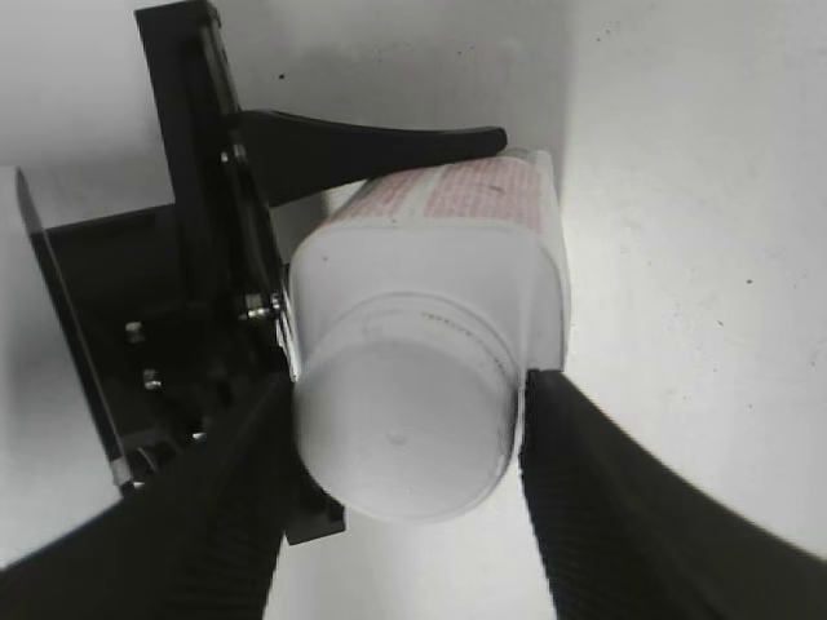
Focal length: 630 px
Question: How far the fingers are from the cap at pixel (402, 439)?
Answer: Something like 2 cm.

